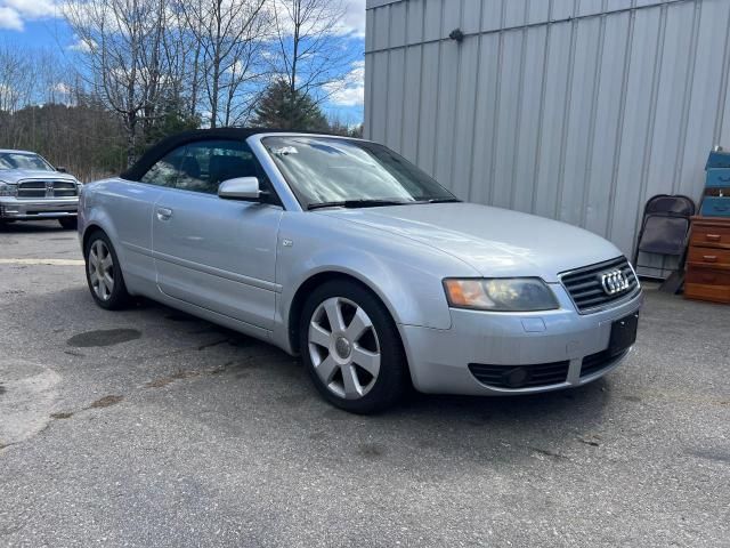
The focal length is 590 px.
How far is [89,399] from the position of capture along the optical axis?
10.5 feet

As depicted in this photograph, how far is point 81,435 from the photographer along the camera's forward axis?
2779 millimetres

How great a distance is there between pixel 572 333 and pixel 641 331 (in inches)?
100

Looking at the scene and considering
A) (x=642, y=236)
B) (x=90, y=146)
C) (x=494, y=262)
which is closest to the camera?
(x=494, y=262)

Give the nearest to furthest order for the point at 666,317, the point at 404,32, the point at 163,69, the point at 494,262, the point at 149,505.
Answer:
the point at 149,505, the point at 494,262, the point at 666,317, the point at 404,32, the point at 163,69

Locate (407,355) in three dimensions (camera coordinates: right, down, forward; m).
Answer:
(0.20, 0.38, 2.77)

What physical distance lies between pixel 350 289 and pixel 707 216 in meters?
4.85

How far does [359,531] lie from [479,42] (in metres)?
7.76

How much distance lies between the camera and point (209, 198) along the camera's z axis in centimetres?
391

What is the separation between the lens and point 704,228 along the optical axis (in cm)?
598

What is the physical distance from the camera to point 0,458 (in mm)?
2553

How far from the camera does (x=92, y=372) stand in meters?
3.59

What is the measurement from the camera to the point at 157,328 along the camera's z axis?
180 inches

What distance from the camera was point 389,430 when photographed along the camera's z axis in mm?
2883

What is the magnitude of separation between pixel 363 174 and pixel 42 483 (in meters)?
2.45

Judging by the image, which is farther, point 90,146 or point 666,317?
point 90,146

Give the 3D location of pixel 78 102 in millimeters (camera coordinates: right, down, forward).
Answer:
(-10527, -6299, 21812)

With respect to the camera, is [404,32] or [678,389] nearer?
[678,389]

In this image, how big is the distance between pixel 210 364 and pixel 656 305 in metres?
4.43

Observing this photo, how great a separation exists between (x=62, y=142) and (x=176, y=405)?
26.4m

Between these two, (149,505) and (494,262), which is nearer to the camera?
(149,505)

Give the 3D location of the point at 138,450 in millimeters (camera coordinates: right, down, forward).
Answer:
(-1011, 787, 2654)

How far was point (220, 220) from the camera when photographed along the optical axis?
369 cm
